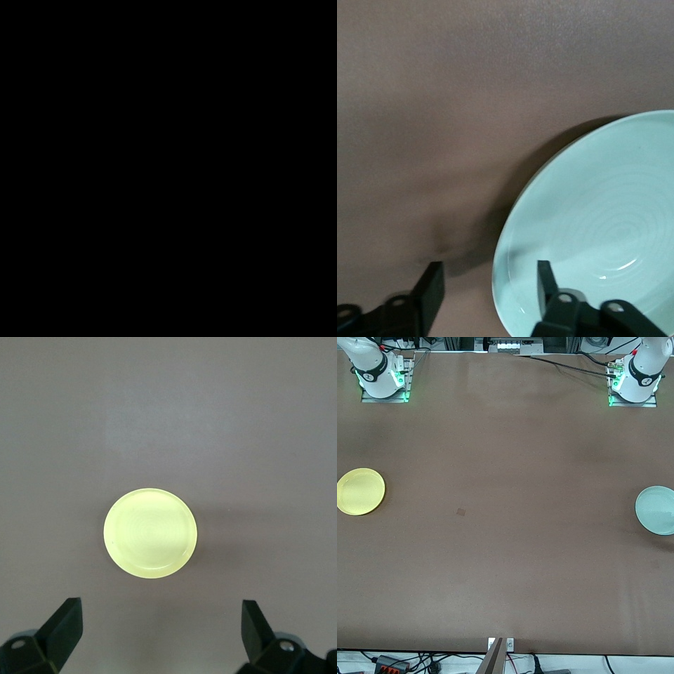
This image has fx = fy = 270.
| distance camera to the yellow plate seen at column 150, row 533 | 55.6 cm |
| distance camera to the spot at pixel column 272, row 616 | 57.9 cm |
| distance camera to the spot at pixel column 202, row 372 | 50.7 cm |
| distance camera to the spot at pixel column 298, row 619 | 57.8 cm |
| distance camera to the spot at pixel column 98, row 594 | 58.7 cm |
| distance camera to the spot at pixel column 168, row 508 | 54.3 cm |
